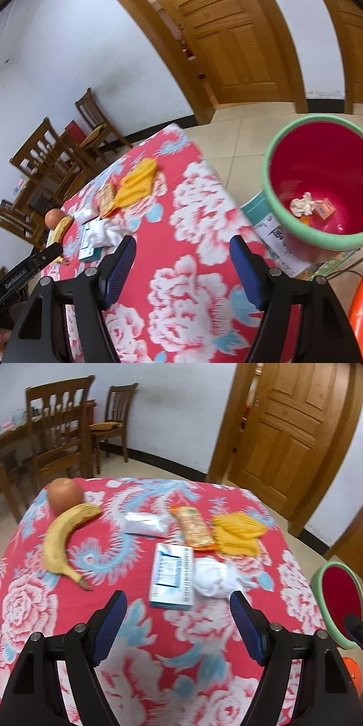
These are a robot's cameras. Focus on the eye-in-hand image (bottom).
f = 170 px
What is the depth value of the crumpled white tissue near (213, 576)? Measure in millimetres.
186

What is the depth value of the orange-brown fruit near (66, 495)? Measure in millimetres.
237

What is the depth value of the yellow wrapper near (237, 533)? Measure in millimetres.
271

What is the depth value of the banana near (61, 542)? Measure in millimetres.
203

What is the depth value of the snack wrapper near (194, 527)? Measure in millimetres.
272

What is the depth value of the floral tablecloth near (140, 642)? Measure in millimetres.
163

